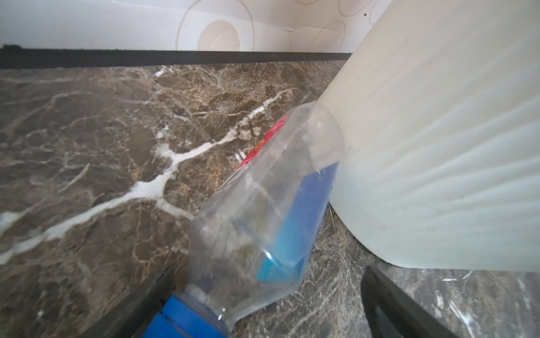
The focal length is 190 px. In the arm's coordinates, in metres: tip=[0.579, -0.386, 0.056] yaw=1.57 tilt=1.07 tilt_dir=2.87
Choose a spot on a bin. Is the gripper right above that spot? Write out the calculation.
Bin: at (438, 146)
Going straight down, the gripper lands at: (242, 281)
Error right in the image ≈ 0.074 m
Error up in the image ≈ 0.057 m
Image right, in the arm's axes = (cos(yaw), sin(yaw)) = (cos(1.57), sin(1.57)) = (0.001, 1.000)
Image up, in the arm's axes = (-sin(yaw), cos(yaw)) = (-1.000, 0.001)
Move = error right × image right + error up × image up = 0.074 × (0.001, 1.000) + 0.057 × (-1.000, 0.001) = (-0.057, 0.074) m
New position = tip + move = (0.579, -0.386) + (-0.057, 0.074) = (0.522, -0.312) m
Distance to move = √((-0.057)² + 0.074²) = 0.093 m
Lined up (within 0.02 m)? 0.093 ≥ 0.02, so no
